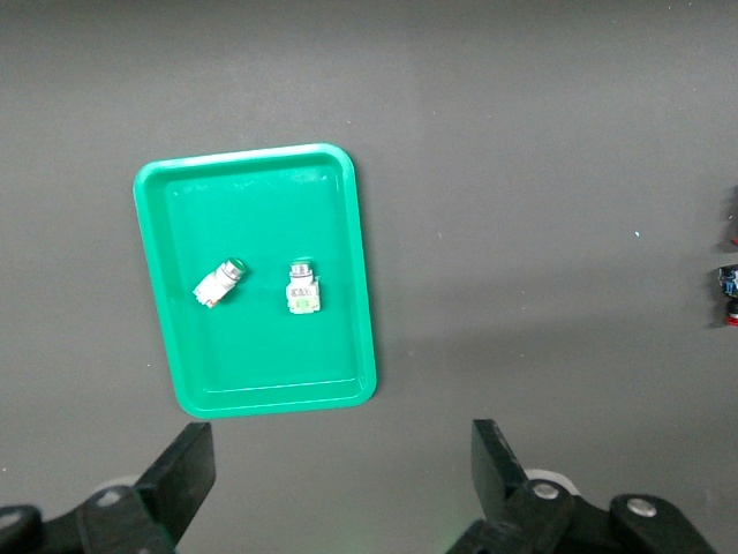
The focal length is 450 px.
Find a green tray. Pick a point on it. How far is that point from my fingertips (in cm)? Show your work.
Where the fingertips would meet: at (344, 451), depth ≈ 16.4 cm
Green tray: at (270, 208), depth ≈ 55.7 cm
Ahead = object depth − fingertip depth = 55.7 − 16.4 = 39.3 cm
Right of the fingertips ≈ -11.7 cm
Down from the fingertips ≈ -15.4 cm
Total distance = √(ahead² + right² + down²) = √(39.3² + (-11.7)² + (-15.4)²) = 43.8 cm
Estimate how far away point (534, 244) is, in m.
0.563
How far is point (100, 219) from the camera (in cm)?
56.1
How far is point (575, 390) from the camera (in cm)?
60.5
